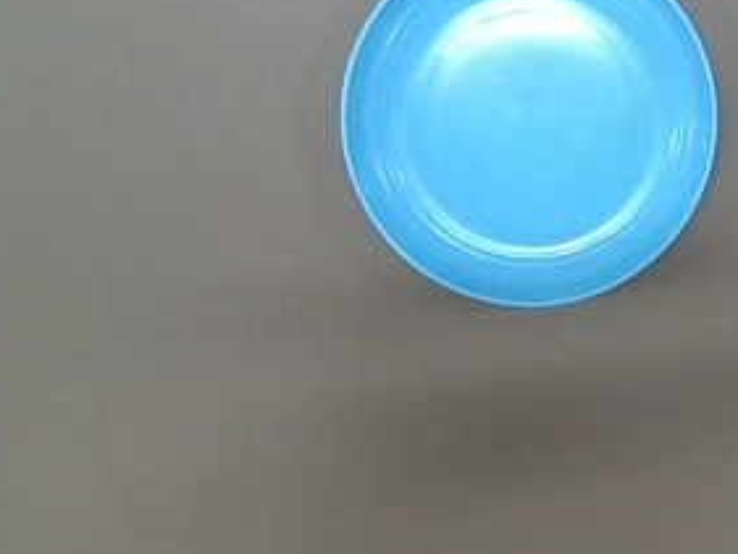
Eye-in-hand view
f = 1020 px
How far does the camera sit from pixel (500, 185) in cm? 55.4 centimeters
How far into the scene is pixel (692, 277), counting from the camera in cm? 55.2 centimeters
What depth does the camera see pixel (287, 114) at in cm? 57.3 centimeters
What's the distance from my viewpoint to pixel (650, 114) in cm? 53.0 centimeters
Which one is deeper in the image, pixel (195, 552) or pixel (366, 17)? pixel (195, 552)
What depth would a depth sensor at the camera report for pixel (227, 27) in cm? 56.9 centimeters
